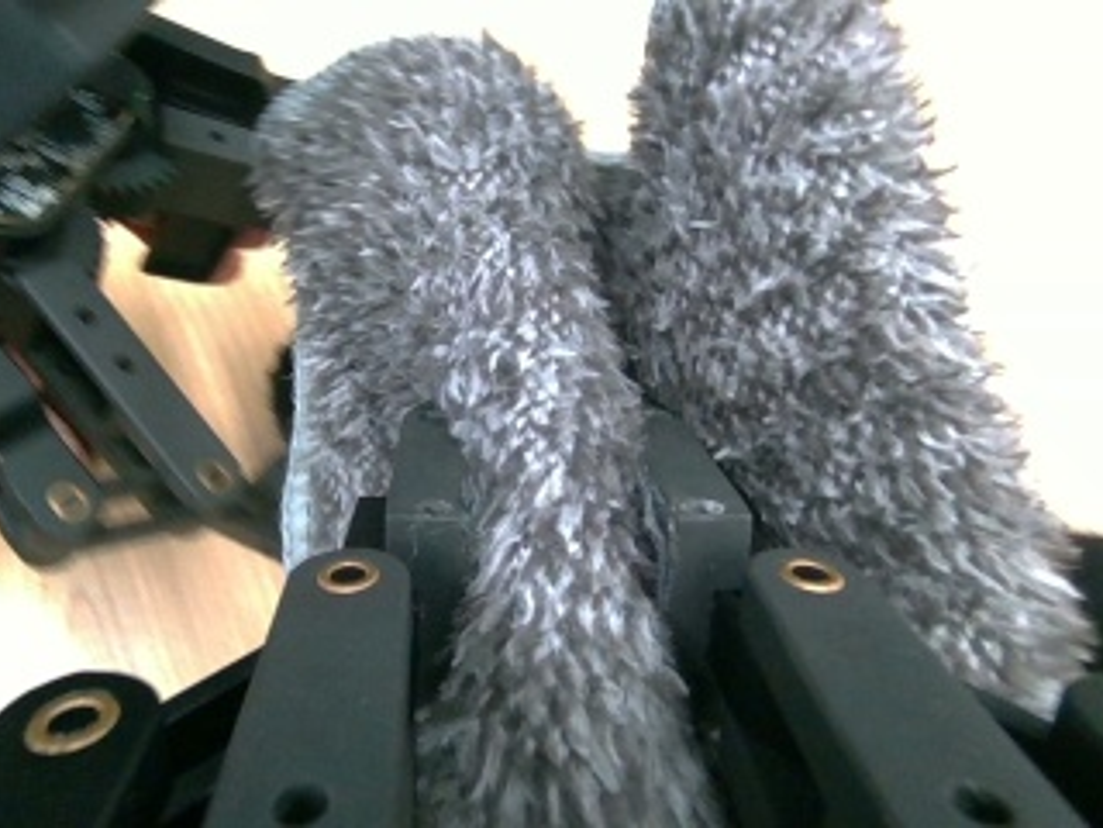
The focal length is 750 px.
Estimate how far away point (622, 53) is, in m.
0.30
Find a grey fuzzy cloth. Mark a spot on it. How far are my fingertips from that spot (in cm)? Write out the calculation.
Where the fingertips would meet: pixel (533, 457), depth ≈ 11.2 cm
Grey fuzzy cloth: pixel (753, 243), depth ≈ 8.9 cm
Forward = object depth - fingertip depth = 8.9 - 11.2 = -2.3 cm
Right of the fingertips ≈ 2.4 cm
Down from the fingertips ≈ -2.7 cm
Total distance = sqrt(forward^2 + right^2 + down^2) = sqrt((-2.3)^2 + 2.4^2 + (-2.7)^2) = 4.3 cm
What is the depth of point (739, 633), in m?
0.07
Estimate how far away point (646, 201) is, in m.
0.10
